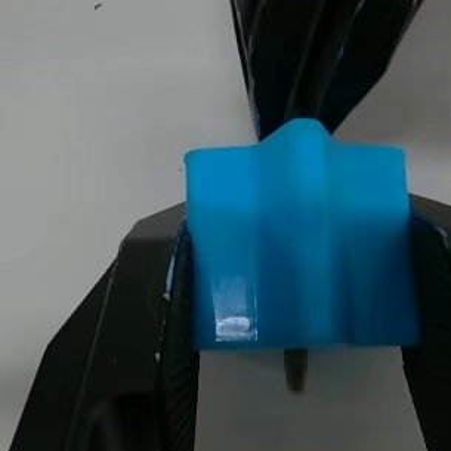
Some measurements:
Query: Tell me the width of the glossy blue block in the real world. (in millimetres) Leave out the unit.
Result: 30
